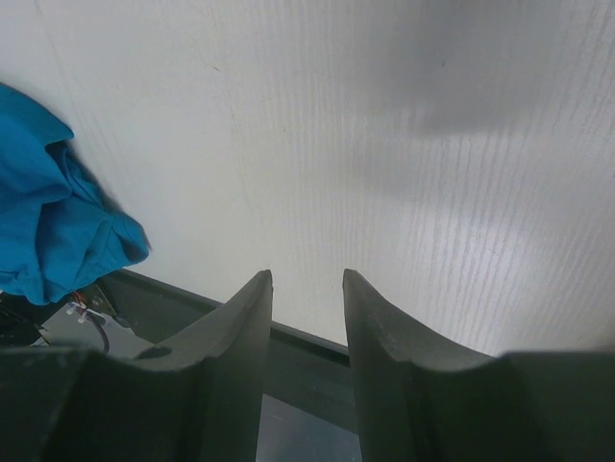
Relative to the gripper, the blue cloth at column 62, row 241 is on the left.
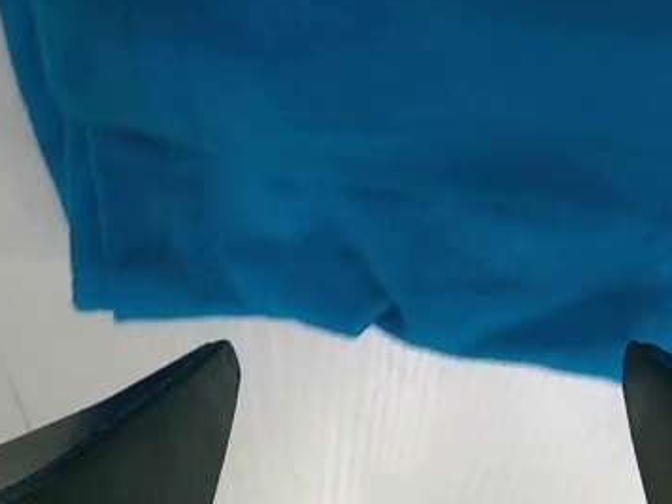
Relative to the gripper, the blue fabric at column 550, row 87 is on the right.
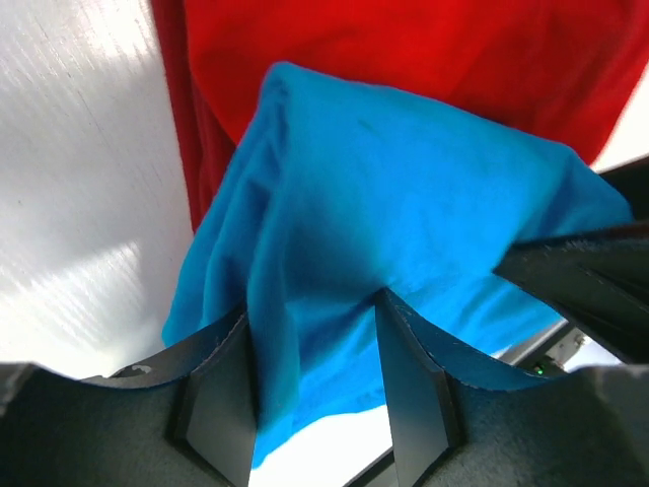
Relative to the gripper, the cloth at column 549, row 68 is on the right.
